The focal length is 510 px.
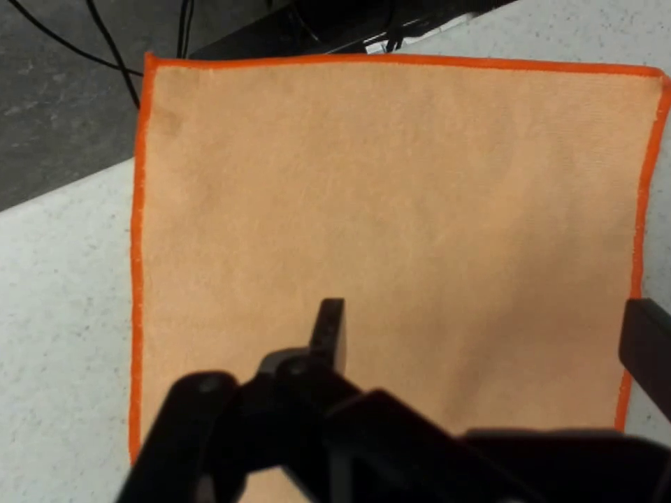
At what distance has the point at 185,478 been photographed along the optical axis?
3.37 inches

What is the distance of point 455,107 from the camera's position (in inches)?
10.60

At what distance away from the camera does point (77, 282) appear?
283 millimetres

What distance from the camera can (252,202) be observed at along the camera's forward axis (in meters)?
0.277

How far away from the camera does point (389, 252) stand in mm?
280

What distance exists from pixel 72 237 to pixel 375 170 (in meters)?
0.162

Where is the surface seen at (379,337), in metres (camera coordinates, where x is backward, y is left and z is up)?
(-0.287, -0.025, -0.049)

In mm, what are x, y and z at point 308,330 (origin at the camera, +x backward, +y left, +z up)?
(-286, 14, -44)

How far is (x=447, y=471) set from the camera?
0.247 ft

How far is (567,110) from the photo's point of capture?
269 mm

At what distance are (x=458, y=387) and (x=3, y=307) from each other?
249mm

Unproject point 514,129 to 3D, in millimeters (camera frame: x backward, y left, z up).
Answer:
(-271, -97, 66)

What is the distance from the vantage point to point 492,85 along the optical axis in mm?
268

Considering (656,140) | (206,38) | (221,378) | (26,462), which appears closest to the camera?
(221,378)

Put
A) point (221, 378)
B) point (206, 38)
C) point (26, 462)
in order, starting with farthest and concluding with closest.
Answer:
1. point (206, 38)
2. point (26, 462)
3. point (221, 378)

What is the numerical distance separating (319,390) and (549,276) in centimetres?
21.5

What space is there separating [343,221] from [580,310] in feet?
0.479

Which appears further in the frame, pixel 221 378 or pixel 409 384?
pixel 409 384

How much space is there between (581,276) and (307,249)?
0.512 ft

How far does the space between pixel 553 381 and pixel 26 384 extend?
11.54 inches

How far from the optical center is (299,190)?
0.276 metres

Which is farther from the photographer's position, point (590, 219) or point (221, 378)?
point (590, 219)

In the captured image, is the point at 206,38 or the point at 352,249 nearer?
the point at 352,249
